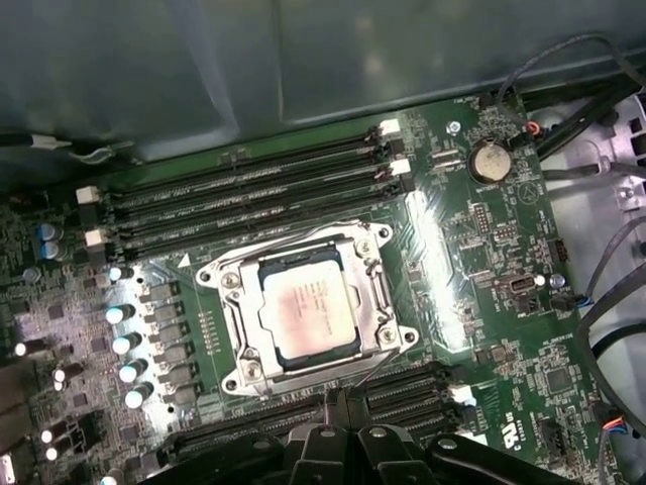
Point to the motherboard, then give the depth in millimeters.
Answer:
[483,264], 217 millimeters

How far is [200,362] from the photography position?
20.2 cm

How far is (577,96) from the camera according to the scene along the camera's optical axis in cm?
24.3

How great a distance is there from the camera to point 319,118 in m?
0.21

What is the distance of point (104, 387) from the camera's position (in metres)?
0.20

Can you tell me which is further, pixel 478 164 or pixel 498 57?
pixel 478 164

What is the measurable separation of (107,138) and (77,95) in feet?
0.14

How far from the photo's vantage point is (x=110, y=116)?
0.15 metres

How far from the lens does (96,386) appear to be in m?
0.20

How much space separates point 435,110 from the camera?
8.62 inches

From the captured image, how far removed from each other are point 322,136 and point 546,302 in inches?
5.99

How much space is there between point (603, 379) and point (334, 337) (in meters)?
0.14

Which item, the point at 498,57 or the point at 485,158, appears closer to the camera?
the point at 498,57

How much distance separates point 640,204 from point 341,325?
0.20 meters

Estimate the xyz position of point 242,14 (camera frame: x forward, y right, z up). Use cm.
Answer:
(11.2, -2.2, 6.6)

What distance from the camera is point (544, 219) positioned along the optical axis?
221mm

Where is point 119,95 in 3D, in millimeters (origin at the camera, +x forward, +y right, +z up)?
(141, -72, 54)
